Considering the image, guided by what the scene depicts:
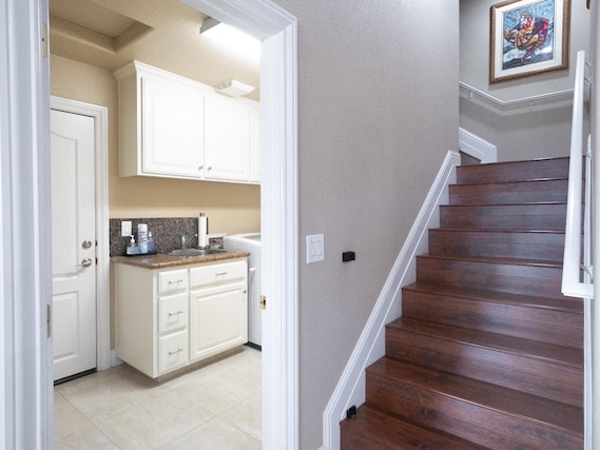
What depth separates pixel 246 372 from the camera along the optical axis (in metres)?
2.82

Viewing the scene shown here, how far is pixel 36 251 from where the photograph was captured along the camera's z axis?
0.78 metres

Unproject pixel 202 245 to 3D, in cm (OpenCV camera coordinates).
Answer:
(-94, 19, 336)

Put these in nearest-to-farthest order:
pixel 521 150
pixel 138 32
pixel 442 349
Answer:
pixel 442 349
pixel 138 32
pixel 521 150

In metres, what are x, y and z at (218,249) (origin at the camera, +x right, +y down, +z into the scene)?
(-0.79, 0.24, 3.37)

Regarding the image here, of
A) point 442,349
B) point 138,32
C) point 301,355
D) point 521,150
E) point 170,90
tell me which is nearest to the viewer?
point 301,355

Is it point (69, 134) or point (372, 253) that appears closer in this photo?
point (372, 253)

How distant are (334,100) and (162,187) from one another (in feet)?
6.91

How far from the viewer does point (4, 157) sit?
0.74 m

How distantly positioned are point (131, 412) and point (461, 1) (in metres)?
5.31

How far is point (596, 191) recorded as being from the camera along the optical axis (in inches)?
45.1

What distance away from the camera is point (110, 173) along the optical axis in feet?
9.52

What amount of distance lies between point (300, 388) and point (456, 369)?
0.91 meters

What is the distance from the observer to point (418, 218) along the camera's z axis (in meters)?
2.47

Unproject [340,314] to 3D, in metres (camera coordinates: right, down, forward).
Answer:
(0.20, 0.45, 1.73)

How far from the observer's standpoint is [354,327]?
1846 mm

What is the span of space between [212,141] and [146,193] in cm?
75

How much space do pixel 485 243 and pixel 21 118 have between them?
2513mm

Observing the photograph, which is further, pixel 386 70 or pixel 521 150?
pixel 521 150

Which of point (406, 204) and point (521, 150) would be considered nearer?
point (406, 204)

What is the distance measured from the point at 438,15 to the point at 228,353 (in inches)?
132

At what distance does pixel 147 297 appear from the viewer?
8.45 ft

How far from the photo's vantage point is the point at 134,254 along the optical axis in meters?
2.97
